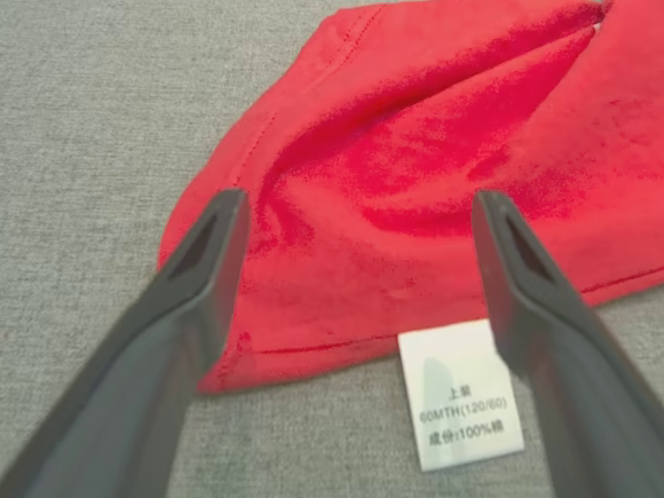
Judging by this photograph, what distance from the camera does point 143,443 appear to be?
0.232 feet

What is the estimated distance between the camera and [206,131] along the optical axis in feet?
0.627

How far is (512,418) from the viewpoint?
14.0cm

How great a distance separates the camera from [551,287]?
0.267 ft

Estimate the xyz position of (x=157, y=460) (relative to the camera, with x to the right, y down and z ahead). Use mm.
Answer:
(-22, 26, 74)

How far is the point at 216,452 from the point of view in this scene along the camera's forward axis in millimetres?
138

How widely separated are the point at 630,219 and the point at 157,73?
0.561 ft

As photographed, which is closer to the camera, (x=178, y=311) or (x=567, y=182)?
(x=178, y=311)

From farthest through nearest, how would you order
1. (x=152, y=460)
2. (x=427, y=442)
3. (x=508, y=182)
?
(x=508, y=182) → (x=427, y=442) → (x=152, y=460)

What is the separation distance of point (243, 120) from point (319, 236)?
0.058 metres

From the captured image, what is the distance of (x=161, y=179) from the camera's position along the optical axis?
0.179m

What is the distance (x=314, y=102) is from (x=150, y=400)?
11.9 cm

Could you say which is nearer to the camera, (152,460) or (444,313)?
(152,460)

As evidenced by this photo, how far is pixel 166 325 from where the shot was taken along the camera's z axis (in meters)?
0.078

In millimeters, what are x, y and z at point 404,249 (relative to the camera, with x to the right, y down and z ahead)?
(20, 0, 151)

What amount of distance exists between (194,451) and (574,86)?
154mm

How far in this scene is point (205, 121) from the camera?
0.636 ft

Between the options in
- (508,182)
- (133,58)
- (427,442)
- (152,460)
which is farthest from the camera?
(133,58)

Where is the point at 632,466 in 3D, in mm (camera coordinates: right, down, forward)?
(32, 23, 62)

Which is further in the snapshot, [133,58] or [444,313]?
[133,58]

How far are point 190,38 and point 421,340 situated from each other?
0.157 meters

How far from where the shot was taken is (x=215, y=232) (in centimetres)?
9.3
